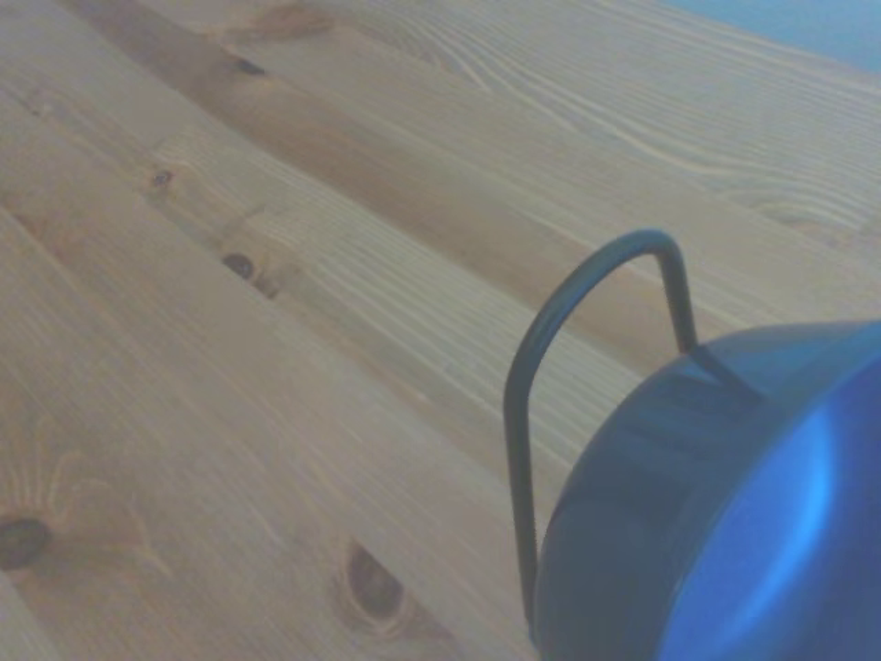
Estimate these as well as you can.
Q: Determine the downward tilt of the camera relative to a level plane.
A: 52 deg
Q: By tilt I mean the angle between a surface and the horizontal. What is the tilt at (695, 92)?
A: 0 deg
